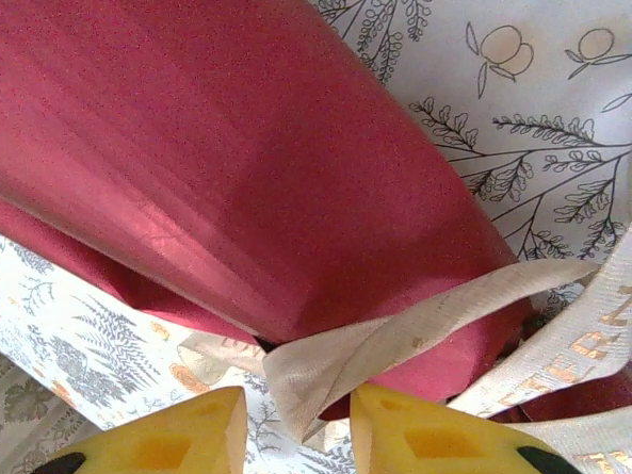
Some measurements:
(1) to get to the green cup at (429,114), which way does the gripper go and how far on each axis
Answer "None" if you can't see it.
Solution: None
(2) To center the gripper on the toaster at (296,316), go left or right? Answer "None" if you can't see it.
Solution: None
